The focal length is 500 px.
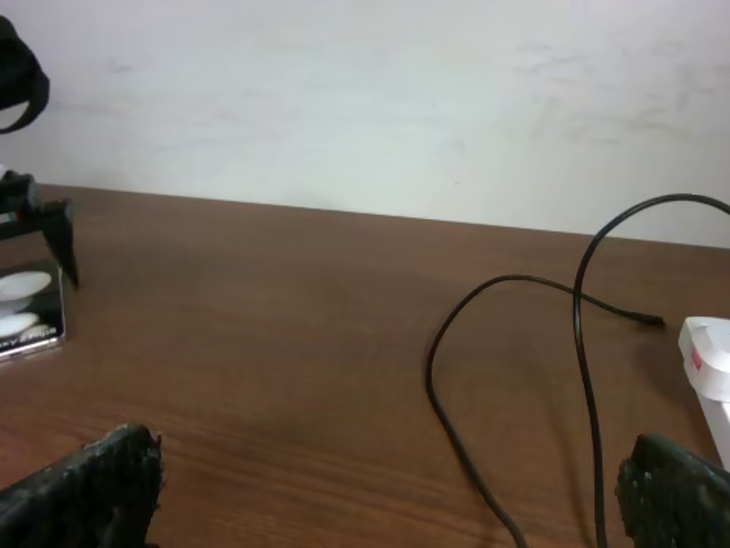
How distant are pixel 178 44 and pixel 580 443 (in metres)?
0.62

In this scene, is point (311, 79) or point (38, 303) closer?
point (38, 303)

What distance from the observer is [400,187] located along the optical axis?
626 millimetres

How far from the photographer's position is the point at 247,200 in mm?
700

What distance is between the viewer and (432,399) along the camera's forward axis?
1.149 feet

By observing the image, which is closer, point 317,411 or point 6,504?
point 6,504

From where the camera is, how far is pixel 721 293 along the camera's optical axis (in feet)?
1.51

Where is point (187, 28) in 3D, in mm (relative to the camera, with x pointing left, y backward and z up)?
(214, -608, 298)

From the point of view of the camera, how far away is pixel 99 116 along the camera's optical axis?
705 mm

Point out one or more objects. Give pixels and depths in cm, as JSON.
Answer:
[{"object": "plain off-white wall", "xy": [368, 92], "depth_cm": 58.0}]

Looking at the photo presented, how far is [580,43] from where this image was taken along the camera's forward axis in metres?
0.49

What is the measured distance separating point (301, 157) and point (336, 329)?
0.30m

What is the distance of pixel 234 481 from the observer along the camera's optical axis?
0.981 ft

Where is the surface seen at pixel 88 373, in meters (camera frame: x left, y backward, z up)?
(0.212, -0.392, -0.077)

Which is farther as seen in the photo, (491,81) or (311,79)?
(311,79)

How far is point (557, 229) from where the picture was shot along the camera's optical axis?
59.1 centimetres

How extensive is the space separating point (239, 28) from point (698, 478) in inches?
25.22

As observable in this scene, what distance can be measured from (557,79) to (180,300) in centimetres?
44.8
